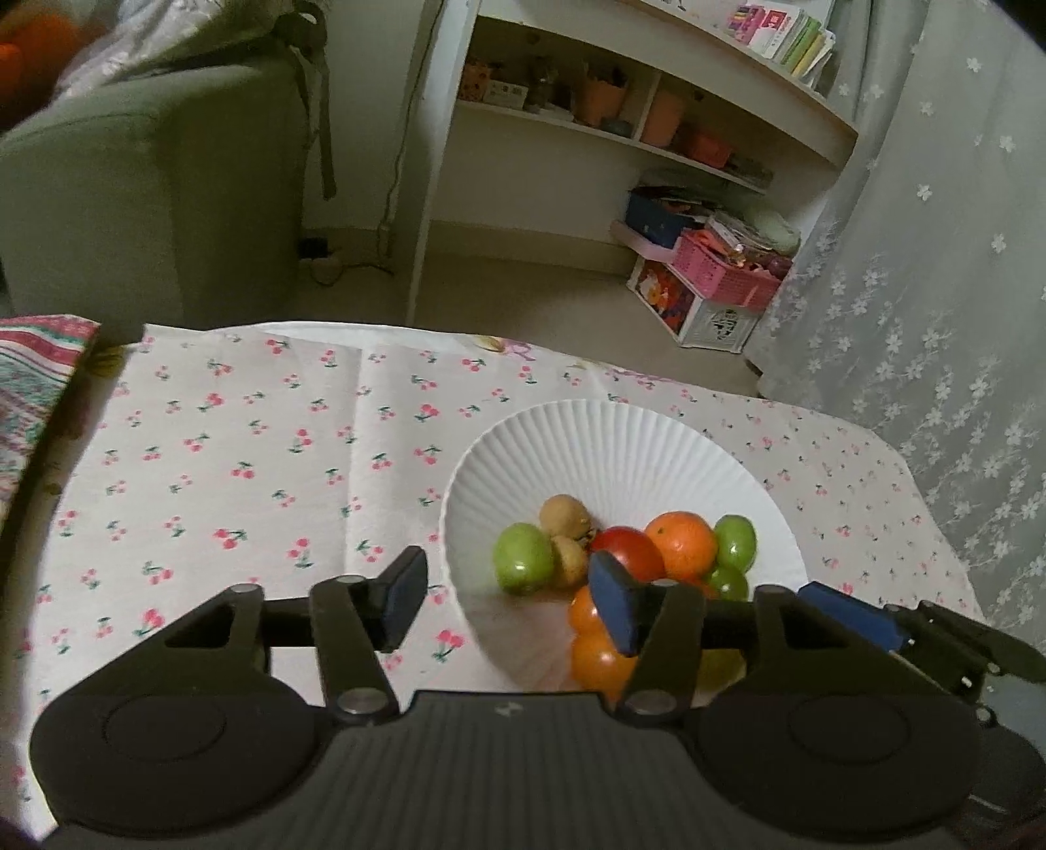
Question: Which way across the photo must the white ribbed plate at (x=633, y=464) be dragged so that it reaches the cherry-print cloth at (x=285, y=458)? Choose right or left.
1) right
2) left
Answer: 2) left

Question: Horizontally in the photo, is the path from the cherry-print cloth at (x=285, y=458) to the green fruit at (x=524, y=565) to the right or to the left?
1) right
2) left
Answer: 1) right

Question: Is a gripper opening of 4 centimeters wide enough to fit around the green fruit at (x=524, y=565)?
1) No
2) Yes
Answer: 2) Yes

